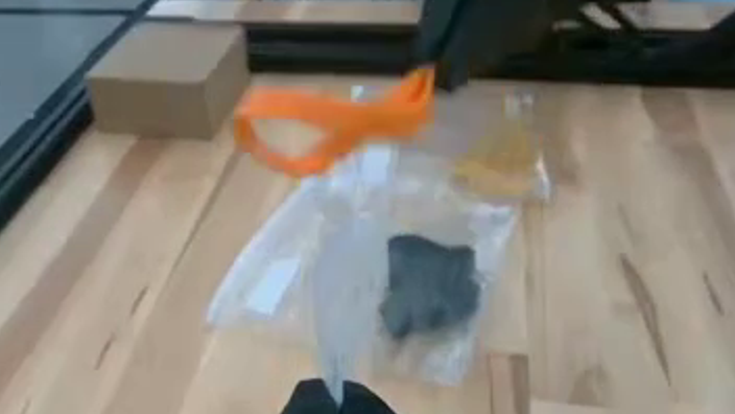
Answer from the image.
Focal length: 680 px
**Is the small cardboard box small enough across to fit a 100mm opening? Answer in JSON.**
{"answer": false}

